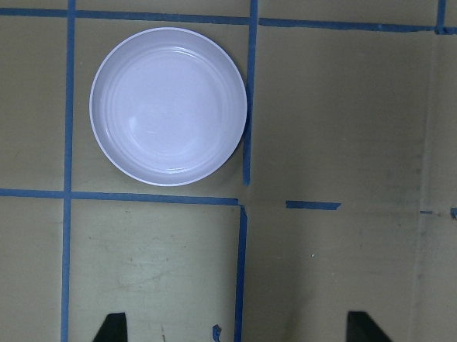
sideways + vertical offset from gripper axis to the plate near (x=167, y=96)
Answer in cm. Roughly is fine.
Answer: It's 7 cm to the left and 14 cm up in the gripper's frame.
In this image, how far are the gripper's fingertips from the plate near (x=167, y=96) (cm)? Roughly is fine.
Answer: My estimate: 37 cm.
